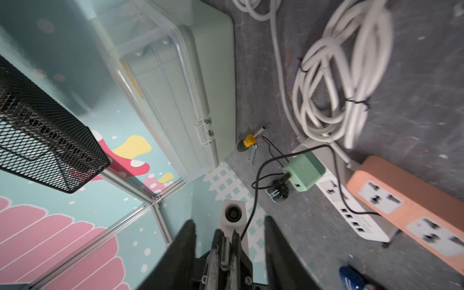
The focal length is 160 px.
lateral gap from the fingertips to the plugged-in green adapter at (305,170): Right: 4.3 in.
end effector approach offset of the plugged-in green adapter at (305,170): 5.1 in.
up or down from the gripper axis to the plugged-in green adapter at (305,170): Down.
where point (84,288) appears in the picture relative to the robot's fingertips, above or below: Below.
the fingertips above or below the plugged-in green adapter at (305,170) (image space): Below.
